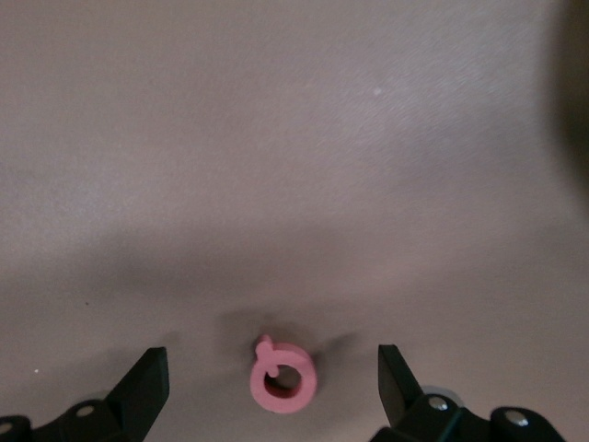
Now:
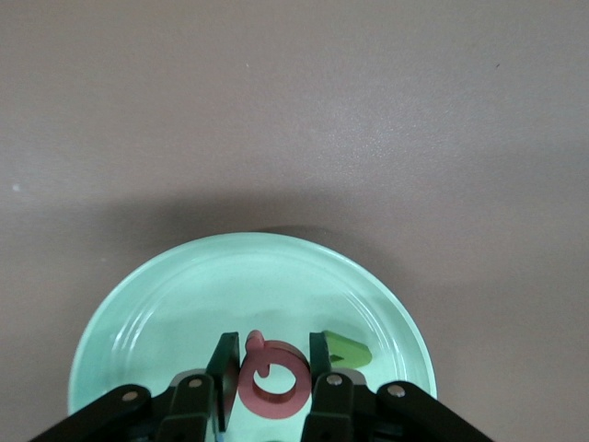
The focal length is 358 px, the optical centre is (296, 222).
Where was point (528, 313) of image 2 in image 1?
out of view
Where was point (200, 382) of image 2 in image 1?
on the gripper
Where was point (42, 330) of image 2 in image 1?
[481, 36]
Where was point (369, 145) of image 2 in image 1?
out of view
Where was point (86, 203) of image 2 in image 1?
out of view
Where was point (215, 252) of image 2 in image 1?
out of view
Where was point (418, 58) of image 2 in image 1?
out of view
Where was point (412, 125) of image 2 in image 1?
out of view
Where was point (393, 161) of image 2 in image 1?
out of view
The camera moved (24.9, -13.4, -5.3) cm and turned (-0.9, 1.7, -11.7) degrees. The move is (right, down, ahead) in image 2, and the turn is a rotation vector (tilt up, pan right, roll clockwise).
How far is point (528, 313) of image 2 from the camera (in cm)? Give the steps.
Match in image 1: out of view, so can't triangulate
Depth by eye ≈ 21.2 cm
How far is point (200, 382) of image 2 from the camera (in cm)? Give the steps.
Match in image 1: it moves with the camera, so can't triangulate
Depth by eye ≈ 11.6 cm
